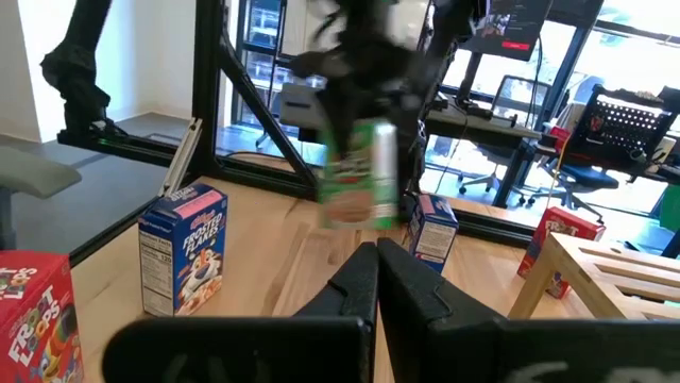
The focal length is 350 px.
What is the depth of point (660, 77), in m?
3.291
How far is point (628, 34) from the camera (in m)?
3.197
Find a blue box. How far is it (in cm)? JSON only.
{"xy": [183, 222], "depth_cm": 29.7}
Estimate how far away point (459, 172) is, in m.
3.443
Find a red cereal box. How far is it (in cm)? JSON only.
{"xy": [38, 323], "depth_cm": 20.9}
